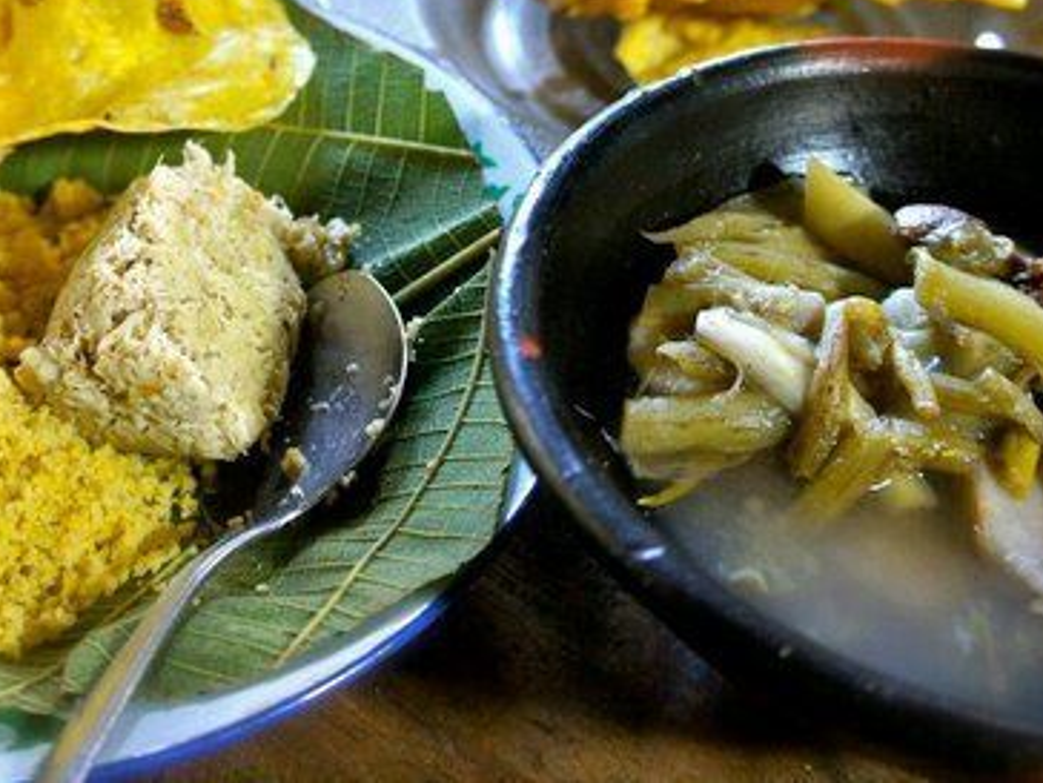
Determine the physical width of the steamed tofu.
Around 4.6 centimetres
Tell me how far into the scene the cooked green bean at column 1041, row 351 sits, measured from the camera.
Around 40.5 centimetres
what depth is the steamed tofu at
Around 43.4 centimetres
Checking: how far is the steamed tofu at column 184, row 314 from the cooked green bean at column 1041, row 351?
Around 15.9 centimetres
